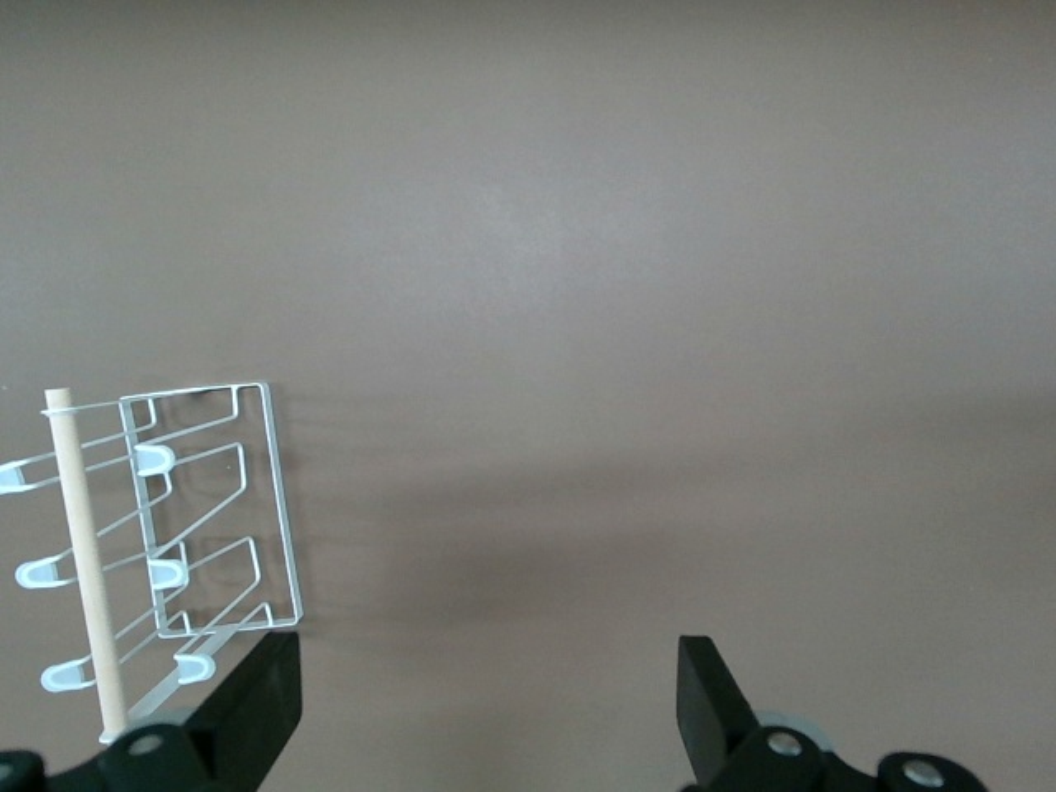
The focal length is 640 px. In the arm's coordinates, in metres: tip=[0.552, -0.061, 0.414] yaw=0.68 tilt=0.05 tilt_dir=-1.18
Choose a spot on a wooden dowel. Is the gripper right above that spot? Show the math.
Wooden dowel: pixel (63, 424)
Where the gripper would land: (528, 408)
Gap right in the picture ~ -0.297 m
Gap up in the picture ~ 0.019 m, after correcting for the viewing angle (in raw pixels, the point is below the landing spot)
Picture right, in the arm's axes = (cos(yaw), sin(yaw)) = (cos(0.68), sin(0.68)) = (0.778, 0.629)
Picture up, in the arm's axes = (-sin(yaw), cos(yaw)) = (-0.629, 0.778)
Move = gap right * picture right + gap up * picture up = -0.297 * (0.778, 0.629) + 0.019 * (-0.629, 0.778) = (-0.243, -0.172) m
Goal = tip + move = (0.552, -0.061) + (-0.243, -0.172) = (0.309, -0.233) m
Length of the move = sqrt((-0.243)**2 + (-0.172)**2) = 0.298 m
Lined up (within 0.02 m)? 0.298 >= 0.02, so no
